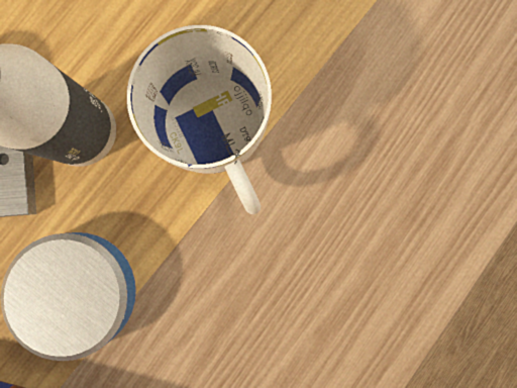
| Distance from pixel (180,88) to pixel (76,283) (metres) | 0.155 |
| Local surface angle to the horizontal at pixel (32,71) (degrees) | 68 |
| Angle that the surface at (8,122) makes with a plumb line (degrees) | 22 |
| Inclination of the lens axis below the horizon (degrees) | 87 |
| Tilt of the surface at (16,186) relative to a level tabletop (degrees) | 0 |
